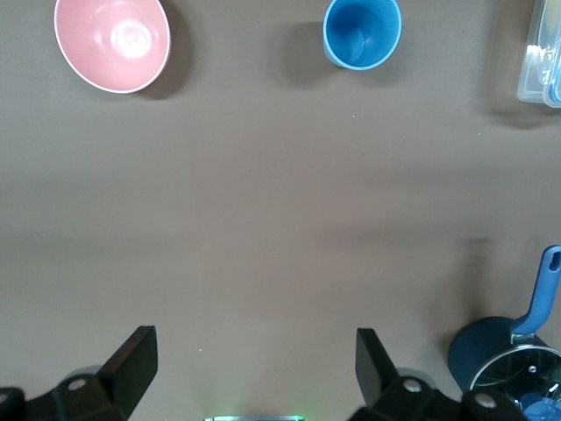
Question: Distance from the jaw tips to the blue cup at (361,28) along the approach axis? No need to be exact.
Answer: ~31 cm

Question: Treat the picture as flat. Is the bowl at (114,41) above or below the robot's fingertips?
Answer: above

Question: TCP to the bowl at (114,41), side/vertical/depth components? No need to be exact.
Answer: left 21 cm, up 25 cm, forward 31 cm

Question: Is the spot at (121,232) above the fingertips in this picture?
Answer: yep

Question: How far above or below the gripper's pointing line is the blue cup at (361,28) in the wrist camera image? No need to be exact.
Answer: up 27 cm

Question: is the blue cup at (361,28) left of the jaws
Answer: nope

